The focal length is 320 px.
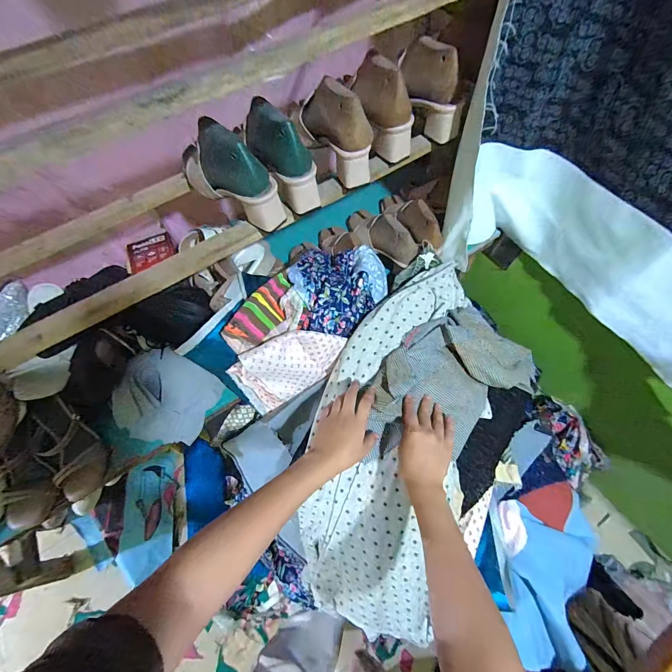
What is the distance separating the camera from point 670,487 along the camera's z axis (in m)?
0.993

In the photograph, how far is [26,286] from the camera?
0.611m

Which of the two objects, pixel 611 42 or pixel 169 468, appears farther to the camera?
pixel 169 468

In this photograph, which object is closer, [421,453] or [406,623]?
[421,453]

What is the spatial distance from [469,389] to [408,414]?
146 mm

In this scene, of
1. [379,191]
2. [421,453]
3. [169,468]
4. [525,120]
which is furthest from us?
[169,468]

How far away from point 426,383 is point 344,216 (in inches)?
20.16

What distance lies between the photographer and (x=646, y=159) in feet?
1.679

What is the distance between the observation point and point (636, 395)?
3.311ft

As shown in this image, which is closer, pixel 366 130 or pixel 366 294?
pixel 366 130

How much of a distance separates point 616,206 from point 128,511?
155.4 centimetres

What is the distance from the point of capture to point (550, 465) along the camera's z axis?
0.618 meters

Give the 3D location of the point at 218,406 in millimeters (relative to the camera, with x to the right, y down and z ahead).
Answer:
(-239, 144, 643)

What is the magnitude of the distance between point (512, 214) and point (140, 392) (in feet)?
2.997

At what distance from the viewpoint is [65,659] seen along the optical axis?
0.649 feet

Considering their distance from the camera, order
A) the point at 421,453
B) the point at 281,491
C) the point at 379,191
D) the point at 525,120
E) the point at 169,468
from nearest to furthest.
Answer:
the point at 281,491
the point at 421,453
the point at 525,120
the point at 379,191
the point at 169,468

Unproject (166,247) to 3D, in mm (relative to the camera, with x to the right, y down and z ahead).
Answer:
(-377, -198, 701)

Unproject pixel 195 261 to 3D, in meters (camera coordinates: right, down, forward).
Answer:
(-0.219, -0.115, 0.490)

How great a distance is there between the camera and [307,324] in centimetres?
58.0

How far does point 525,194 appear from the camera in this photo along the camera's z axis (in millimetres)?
719

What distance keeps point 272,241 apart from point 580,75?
0.658 m

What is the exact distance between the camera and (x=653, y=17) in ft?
1.411

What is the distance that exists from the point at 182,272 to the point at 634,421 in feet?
4.544
